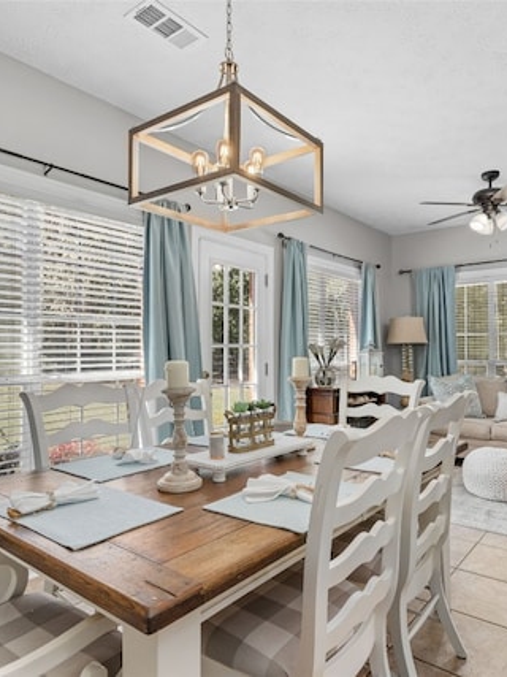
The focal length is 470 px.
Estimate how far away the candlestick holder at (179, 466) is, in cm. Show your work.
Opposite edges: (170, 387), (180, 494)
Physical size ≈ 33.8 cm
Size in the image = √((180 - 170)² + (494 - 387)²) = 107 px
Distance from the camera = focal length × physical size / size in the image = 470 × 33.8 / 107 = 148.5 cm
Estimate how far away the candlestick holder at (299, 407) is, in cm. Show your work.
Opposite edges: (299, 378), (299, 436)
Physical size ≈ 27.6 cm
Size in the image = 436 - 378 = 58 px
Distance from the camera = focal length × physical size / size in the image = 470 × 27.6 / 58 = 223.7 cm
